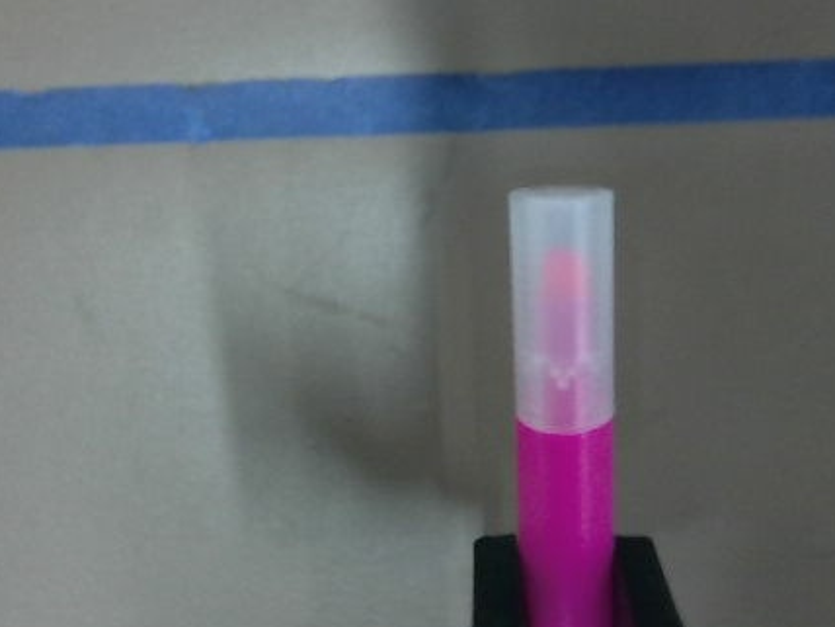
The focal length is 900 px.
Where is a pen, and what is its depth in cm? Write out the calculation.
Location: (558, 225)
Opposite edges: (518, 461), (612, 460)
Apparent size = √((612 − 518)² + (461 − 460)²) = 94 px
Real size ≈ 1.5 cm
Distance from the camera = focal length × real size / apparent size = 900 × 1.5 / 94 = 14.4 cm
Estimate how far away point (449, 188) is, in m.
0.16
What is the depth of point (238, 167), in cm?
16.2
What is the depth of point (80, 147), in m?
0.16
